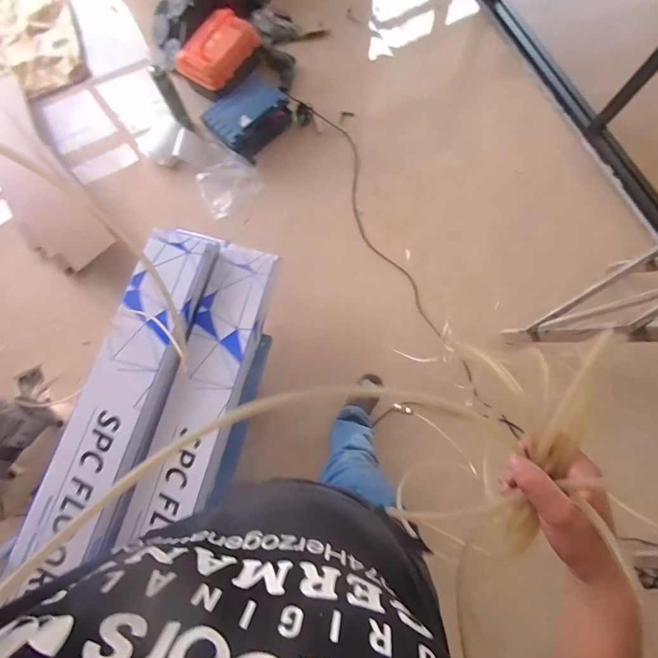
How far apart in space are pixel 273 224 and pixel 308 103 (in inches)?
25.41

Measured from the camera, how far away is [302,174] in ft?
5.93

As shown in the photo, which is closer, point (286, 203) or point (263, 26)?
point (286, 203)

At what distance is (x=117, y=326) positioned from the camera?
1.18 m

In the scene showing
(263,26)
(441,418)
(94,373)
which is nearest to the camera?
(94,373)

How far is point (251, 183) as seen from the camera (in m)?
1.80

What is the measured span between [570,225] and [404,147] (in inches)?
36.02

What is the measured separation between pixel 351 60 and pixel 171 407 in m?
1.96

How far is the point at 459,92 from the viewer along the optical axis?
2075mm

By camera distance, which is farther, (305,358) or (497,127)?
(497,127)

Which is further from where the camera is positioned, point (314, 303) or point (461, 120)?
point (461, 120)

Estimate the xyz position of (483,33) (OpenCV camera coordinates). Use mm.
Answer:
(831, -1580, 2070)

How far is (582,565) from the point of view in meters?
0.32

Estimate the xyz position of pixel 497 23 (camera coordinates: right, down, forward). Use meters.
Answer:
(0.892, -1.612, 2.045)

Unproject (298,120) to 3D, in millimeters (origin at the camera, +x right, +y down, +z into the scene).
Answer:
(-140, -972, 1832)

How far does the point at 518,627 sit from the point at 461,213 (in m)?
1.60

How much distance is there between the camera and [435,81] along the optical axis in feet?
6.82

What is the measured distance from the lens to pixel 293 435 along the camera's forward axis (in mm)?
1461

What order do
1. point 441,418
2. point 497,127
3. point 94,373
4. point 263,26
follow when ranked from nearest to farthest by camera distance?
point 94,373, point 441,418, point 497,127, point 263,26

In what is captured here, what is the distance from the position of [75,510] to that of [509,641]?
116.5 centimetres

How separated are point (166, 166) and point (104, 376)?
3.760 ft

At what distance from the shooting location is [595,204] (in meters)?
1.78

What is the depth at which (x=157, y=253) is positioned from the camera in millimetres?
1246
